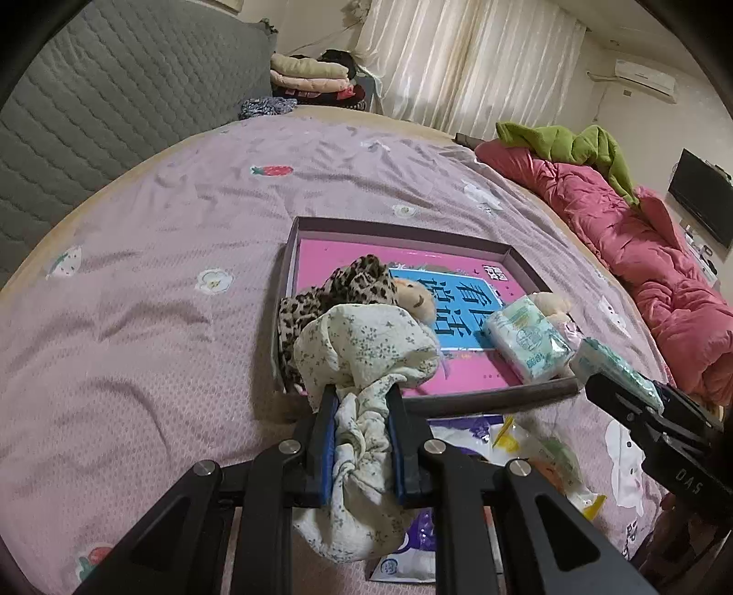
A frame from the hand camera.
Depth-wise, which is further back, pixel (334, 358) or the green garment?
The green garment.
Where in the image do you see the shallow box, and how far from the camera (in metres)?
(399, 229), 0.330 meters
Say the depth of the cream floral cloth.
Approx. 0.106 meters.
